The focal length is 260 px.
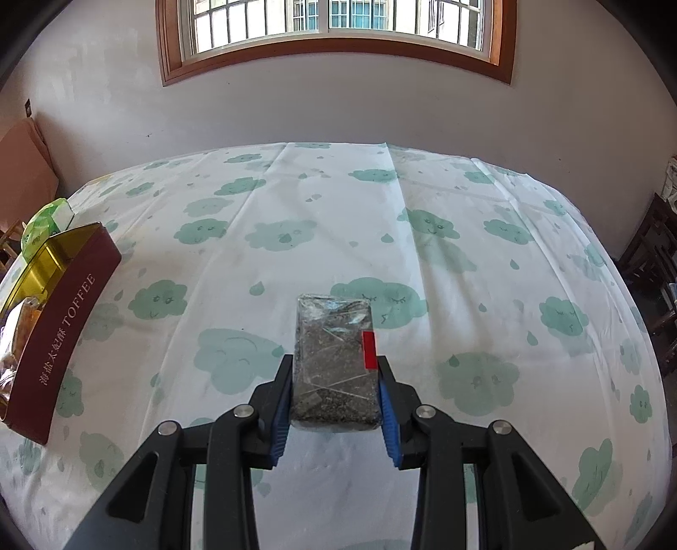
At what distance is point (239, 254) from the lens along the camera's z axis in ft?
0.711

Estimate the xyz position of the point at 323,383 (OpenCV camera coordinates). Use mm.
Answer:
(-4, 36, 99)

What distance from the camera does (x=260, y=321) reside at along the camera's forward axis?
0.563 feet

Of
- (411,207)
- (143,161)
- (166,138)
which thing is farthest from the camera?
(143,161)

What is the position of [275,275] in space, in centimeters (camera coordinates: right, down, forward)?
(-4.5, -1.4, 19.9)

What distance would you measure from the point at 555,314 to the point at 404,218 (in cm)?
17.6

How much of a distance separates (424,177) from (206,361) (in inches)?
13.38

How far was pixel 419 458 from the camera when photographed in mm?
63

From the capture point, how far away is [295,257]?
0.212 meters

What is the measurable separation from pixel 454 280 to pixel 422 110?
3.206 feet

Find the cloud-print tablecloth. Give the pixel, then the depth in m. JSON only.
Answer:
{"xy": [466, 254], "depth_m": 0.217}

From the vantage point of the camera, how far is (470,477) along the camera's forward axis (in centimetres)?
10.3

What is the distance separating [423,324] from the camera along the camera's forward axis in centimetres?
17.0

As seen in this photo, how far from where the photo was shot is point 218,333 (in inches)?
6.51

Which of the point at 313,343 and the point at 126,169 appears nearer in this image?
the point at 313,343

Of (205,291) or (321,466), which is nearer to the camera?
(321,466)

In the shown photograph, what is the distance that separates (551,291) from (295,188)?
0.304 m

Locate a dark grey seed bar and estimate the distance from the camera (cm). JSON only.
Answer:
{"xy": [334, 360], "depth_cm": 10.6}

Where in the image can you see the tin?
(64, 313)

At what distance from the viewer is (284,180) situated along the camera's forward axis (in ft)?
1.015
